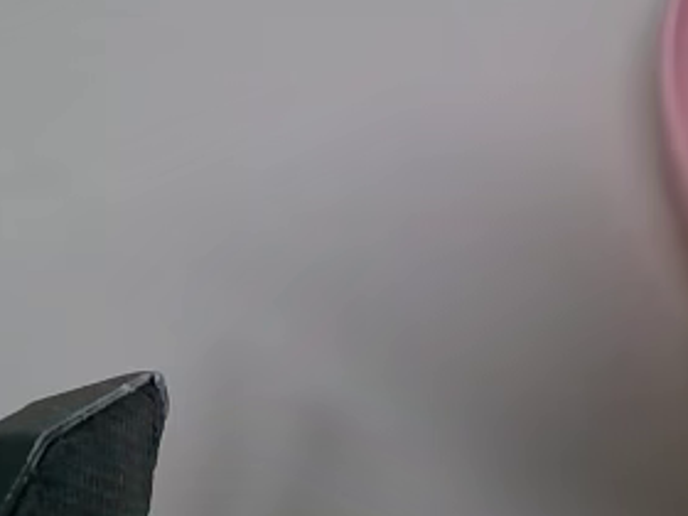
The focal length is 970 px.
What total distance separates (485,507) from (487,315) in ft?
0.114

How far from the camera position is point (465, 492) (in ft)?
0.465

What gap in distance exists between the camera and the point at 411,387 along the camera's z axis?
15.3 centimetres

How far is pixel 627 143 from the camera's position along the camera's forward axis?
0.184 metres

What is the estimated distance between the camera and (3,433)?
0.076 metres

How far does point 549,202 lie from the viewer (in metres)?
0.176

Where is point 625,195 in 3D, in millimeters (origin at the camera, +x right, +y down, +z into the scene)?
(51, -11, 177)

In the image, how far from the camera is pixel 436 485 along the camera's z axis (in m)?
0.143

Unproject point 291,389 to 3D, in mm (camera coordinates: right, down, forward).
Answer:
(-8, 21, 152)

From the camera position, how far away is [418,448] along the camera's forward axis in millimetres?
146

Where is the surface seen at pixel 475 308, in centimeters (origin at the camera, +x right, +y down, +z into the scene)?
(2.2, 0.9, 16.2)

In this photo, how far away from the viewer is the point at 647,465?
14.5cm

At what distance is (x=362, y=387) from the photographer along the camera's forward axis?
15.3 centimetres
